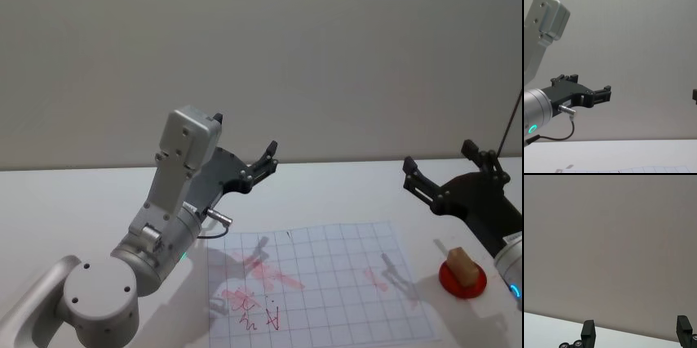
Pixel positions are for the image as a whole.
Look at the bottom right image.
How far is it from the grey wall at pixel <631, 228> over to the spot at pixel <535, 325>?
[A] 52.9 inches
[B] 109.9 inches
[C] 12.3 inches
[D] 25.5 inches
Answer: [C] 12.3 inches
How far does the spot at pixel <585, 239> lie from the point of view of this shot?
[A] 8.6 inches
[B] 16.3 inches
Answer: [B] 16.3 inches
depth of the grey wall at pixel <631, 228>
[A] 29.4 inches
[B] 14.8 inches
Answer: [B] 14.8 inches
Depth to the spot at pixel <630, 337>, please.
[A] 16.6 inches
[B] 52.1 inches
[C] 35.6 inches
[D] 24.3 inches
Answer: [A] 16.6 inches
